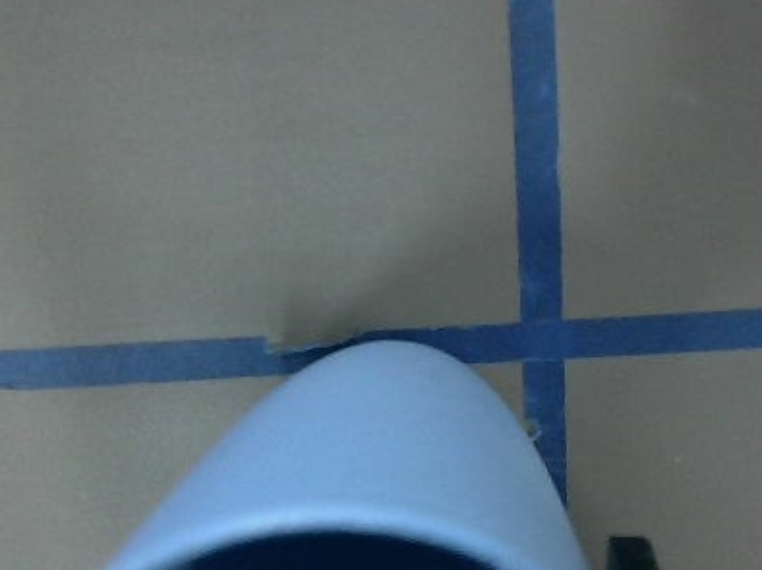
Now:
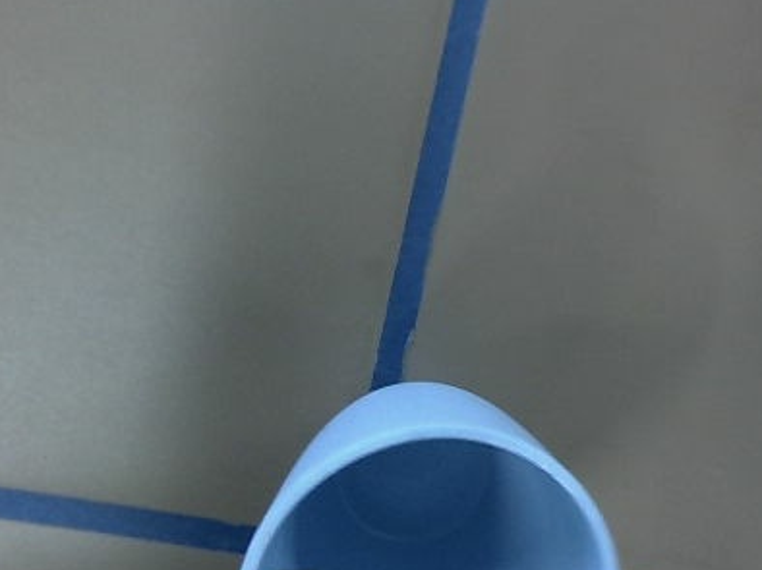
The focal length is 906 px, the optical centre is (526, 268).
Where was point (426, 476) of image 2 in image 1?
out of view
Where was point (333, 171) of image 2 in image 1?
out of view
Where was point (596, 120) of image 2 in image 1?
out of view
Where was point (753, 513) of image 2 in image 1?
out of view
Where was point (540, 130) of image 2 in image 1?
out of view
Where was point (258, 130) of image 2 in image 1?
out of view
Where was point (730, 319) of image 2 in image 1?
out of view
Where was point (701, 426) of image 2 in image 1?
out of view
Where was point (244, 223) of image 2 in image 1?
out of view
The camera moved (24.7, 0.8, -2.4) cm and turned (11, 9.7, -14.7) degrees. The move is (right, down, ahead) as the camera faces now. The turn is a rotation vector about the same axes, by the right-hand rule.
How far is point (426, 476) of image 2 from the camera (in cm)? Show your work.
Same point in image 1: out of view, so can't triangulate
Depth by eye ≈ 29.4 cm
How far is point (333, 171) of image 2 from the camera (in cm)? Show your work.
Same point in image 1: out of view, so can't triangulate
Depth by eye ≈ 27.6 cm
